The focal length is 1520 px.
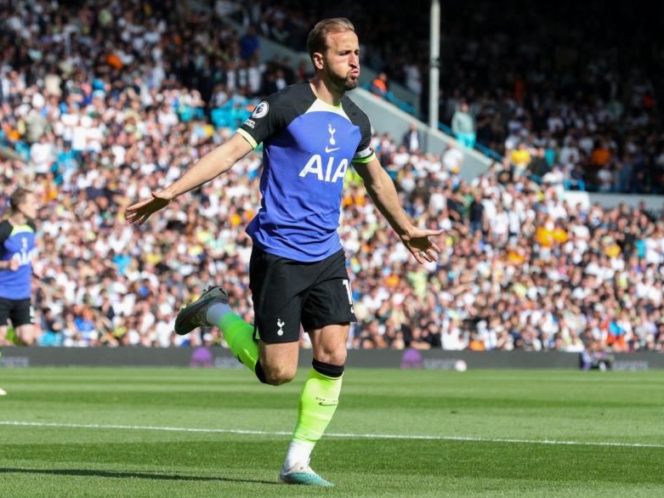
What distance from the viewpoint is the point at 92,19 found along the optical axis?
35754 millimetres

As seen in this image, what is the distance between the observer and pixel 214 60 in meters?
37.0

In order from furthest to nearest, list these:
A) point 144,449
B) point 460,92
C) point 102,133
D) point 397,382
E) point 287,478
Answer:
point 460,92 > point 102,133 > point 397,382 > point 144,449 > point 287,478

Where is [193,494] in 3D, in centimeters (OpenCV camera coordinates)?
(-71, 126, 785)

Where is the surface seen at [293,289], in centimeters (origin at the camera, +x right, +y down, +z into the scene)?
(-21, 22, 830)

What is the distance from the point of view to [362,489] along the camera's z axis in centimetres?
811

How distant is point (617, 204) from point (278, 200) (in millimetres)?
30820

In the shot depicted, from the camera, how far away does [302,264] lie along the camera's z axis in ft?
27.4

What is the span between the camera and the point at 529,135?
39.5 metres

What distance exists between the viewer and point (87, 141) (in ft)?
107

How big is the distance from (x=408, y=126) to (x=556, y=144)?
440 cm

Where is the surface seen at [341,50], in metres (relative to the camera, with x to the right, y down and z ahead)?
(0.05, -1.09, 8.38)

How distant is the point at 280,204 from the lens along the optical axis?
8.39 m

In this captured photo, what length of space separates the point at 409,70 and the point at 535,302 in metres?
9.40

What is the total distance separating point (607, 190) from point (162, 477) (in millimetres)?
31409

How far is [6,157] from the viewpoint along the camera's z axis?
32374 millimetres

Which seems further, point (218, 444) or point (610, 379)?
point (610, 379)

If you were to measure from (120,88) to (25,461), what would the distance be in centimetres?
2560

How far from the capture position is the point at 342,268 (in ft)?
28.0

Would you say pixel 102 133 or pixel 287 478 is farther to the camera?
pixel 102 133

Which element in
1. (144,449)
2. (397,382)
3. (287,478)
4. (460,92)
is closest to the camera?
(287,478)

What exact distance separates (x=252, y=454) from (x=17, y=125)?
2346cm

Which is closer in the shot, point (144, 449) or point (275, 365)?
point (275, 365)
